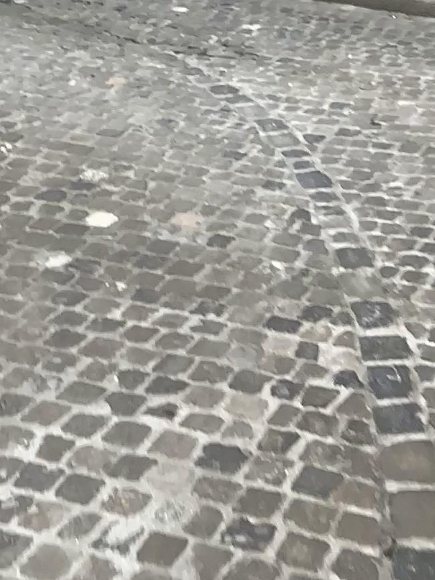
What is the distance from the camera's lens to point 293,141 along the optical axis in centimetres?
414

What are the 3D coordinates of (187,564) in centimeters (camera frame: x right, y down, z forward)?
(-6, 52, 203)

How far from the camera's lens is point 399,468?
7.44ft

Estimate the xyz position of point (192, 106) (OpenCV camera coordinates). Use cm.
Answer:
(-10, -77, 452)

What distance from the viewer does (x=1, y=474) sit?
2.31 metres

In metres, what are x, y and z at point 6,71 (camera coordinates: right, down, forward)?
(-0.96, -0.99, 4.95)

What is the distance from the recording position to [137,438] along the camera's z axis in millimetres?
2408

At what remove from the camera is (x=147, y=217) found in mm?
3520

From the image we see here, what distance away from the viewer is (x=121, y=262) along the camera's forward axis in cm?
323

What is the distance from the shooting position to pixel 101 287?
308 centimetres

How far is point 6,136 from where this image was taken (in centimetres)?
423

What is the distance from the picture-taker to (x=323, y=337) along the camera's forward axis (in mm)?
2791
